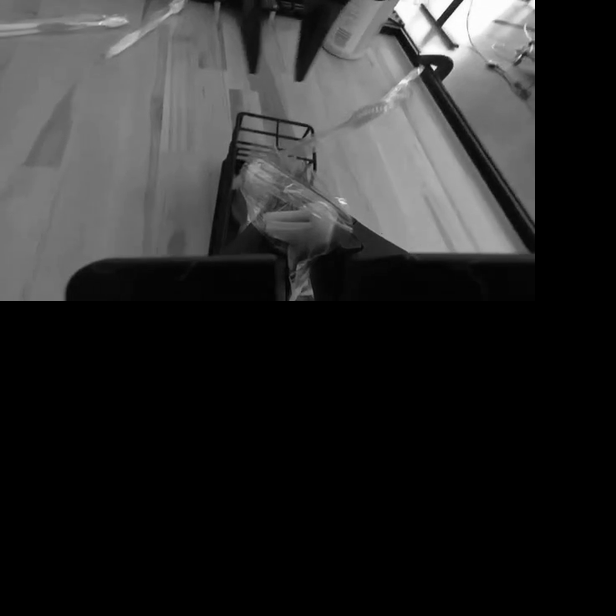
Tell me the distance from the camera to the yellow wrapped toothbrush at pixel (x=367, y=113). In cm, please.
20.3 centimetres
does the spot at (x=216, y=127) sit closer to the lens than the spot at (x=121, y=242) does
no
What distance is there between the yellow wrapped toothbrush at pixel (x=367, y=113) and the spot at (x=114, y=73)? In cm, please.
32.9 centimetres
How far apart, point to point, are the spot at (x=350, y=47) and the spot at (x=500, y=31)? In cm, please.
408.3 centimetres
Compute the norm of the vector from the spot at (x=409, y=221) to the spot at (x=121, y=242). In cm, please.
33.8 centimetres
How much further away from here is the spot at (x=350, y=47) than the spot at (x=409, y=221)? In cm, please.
14.5 centimetres
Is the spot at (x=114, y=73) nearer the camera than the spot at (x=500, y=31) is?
yes
